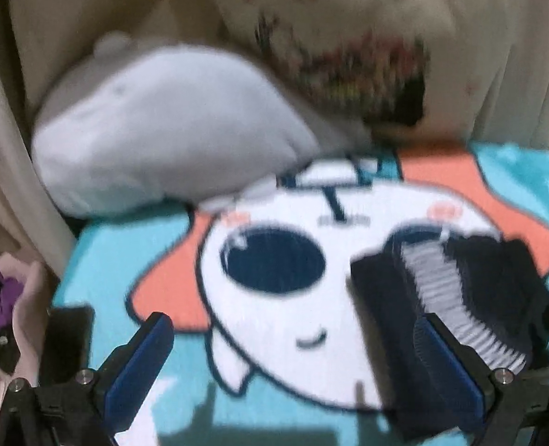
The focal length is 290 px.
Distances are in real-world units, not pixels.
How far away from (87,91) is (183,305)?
0.867 feet

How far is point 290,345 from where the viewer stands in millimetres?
213

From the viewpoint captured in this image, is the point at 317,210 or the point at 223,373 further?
the point at 317,210

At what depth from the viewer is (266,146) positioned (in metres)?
0.308

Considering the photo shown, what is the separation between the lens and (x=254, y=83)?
277 millimetres

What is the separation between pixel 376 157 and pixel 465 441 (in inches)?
13.60

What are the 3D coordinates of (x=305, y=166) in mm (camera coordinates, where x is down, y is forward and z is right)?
(-74, 368, 40)

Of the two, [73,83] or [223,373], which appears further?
[73,83]

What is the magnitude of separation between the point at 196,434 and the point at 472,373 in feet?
0.659

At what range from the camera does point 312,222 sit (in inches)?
12.03

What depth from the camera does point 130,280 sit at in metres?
0.277

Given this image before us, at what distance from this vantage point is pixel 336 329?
0.218 m

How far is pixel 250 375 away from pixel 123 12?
420mm

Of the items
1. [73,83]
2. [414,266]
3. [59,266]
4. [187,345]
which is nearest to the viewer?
[414,266]

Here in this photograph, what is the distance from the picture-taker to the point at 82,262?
305 millimetres

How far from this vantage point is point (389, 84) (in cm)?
27.0

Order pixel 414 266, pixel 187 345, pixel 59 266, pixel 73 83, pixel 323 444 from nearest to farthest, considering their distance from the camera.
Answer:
pixel 323 444 < pixel 414 266 < pixel 187 345 < pixel 73 83 < pixel 59 266

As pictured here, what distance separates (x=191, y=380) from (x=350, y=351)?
131 mm

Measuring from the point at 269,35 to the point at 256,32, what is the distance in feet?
0.051

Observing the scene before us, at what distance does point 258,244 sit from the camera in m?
0.295

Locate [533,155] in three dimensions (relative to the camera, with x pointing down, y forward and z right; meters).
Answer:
(-0.126, 0.341, 0.458)

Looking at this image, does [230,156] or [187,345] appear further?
[230,156]

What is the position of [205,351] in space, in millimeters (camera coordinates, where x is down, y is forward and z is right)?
(107, 217, -60)
